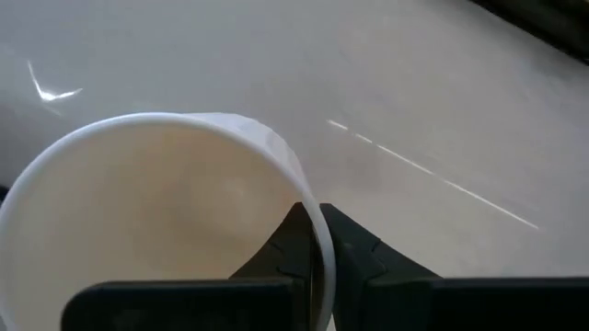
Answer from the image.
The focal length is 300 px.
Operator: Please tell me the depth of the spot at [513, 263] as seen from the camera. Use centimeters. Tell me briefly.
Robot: Around 20.6 centimetres.
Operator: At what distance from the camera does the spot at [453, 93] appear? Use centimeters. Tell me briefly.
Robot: 19.7 centimetres or so.
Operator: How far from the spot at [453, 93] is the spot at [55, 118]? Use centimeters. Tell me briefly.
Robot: About 26.8 centimetres apart.
